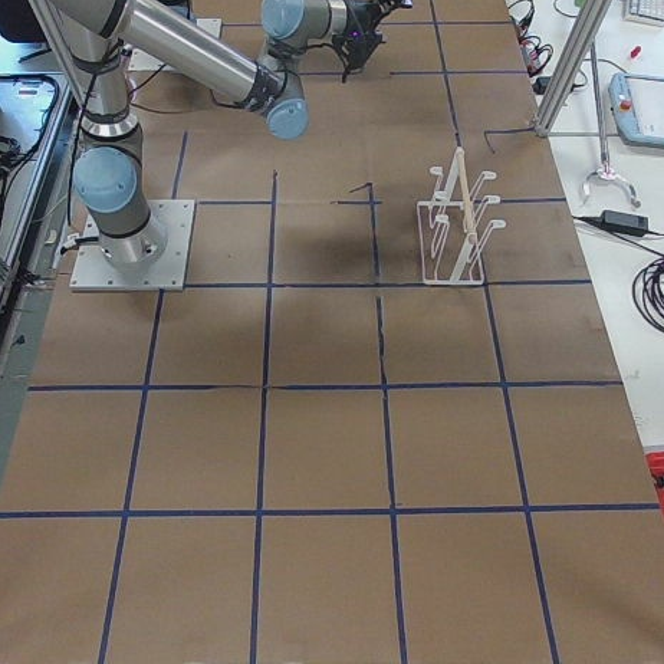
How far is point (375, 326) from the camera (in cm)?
112.3
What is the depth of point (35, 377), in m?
1.072
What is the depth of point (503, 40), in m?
1.610
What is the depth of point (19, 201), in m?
2.164
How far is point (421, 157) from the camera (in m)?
1.366
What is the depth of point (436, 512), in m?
0.941
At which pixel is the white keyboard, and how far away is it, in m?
(648, 3), 1.765 m
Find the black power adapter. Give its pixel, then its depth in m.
(631, 223), 1.331 m
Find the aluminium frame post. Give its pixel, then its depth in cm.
(598, 2), 109.6 cm
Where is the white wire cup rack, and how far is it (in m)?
(453, 237), 1.232 m
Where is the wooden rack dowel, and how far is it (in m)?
(469, 219), 1.047 m
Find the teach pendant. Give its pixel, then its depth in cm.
(650, 111), 152.0 cm
